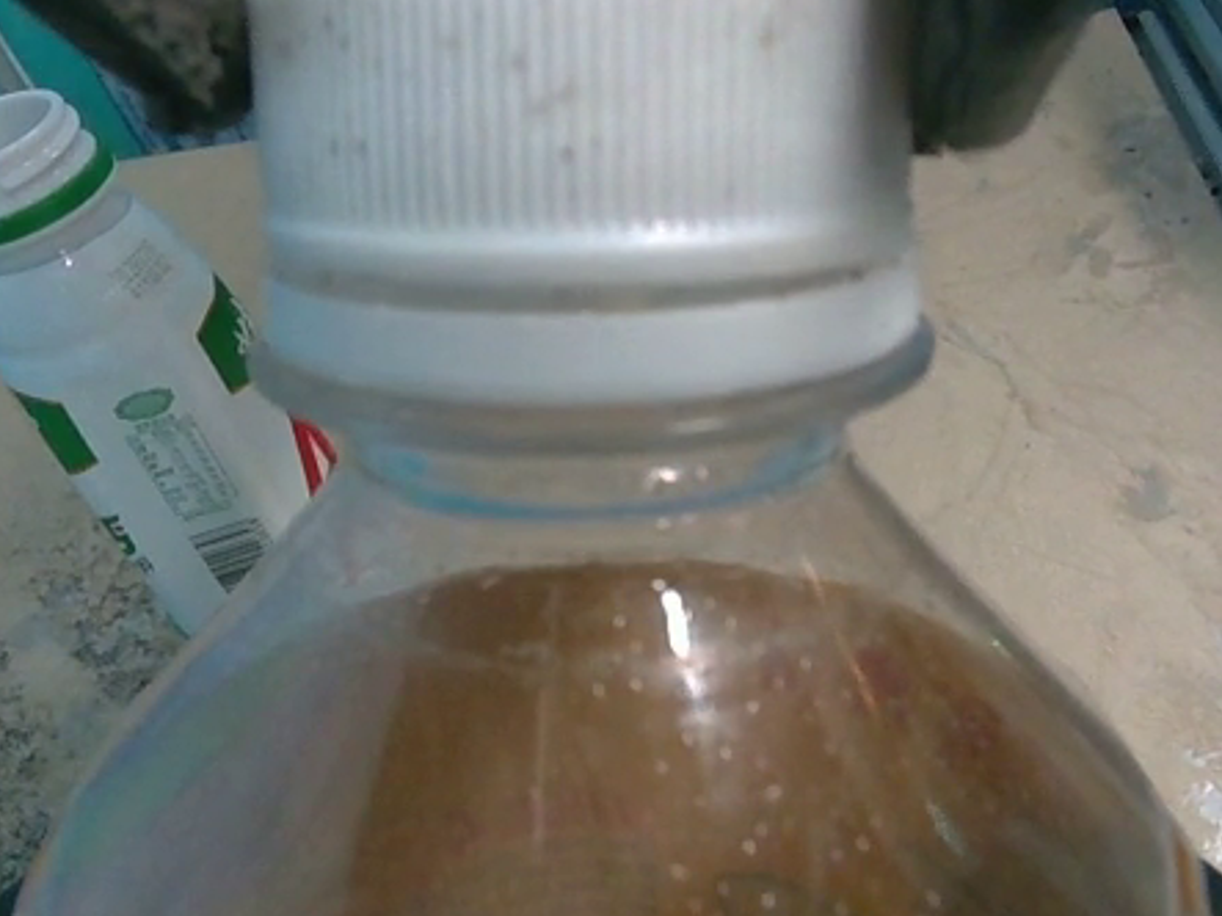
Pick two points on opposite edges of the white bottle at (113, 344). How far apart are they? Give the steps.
Actual size ≈ 4.9 cm
Opposite edges: (26, 404), (213, 277)
Size in the image = √((213 - 26)² + (404 - 277)²) = 226 px
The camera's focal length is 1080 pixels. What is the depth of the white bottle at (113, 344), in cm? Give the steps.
Depth = focal length · actual size / size in the image = 1080 · 4.9 / 226 = 23.4 cm
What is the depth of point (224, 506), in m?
0.263
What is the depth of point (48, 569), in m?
0.422
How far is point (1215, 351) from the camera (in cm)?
36.9
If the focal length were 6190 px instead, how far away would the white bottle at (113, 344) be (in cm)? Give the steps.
Depth = focal length · actual size / size in the image = 6190 · 4.9 / 226 = 134.2 cm
